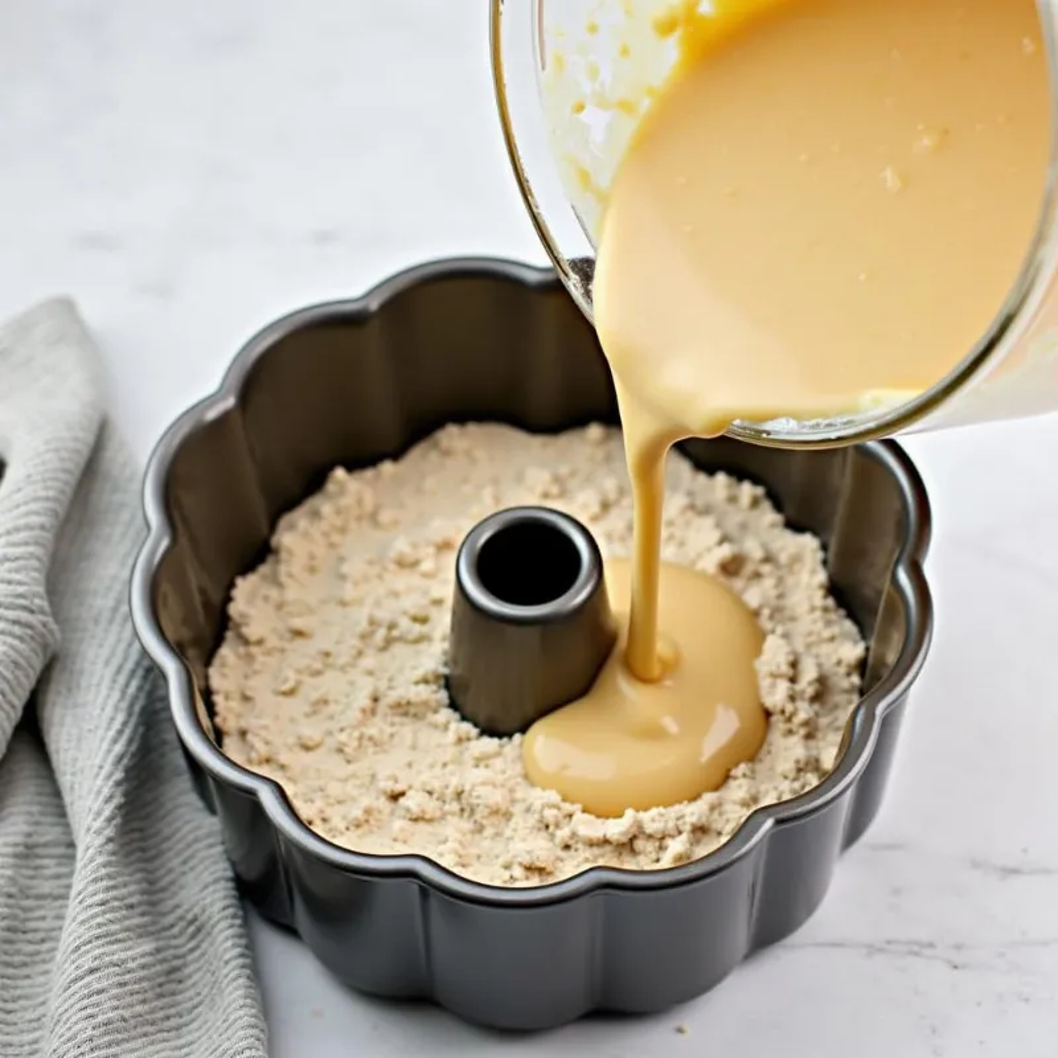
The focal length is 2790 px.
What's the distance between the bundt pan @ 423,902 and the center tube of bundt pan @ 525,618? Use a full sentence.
The actual distance between the bundt pan @ 423,902 and the center tube of bundt pan @ 525,618 is close to 9.7 cm.
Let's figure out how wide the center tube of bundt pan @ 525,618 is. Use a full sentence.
The span of the center tube of bundt pan @ 525,618 from edge to edge is 5.2 cm.
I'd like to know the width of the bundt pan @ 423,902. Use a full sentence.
The width across the bundt pan @ 423,902 works out to 24.6 cm.
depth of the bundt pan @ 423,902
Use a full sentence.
The z-distance from the camera to the bundt pan @ 423,902 is 81.1 cm.
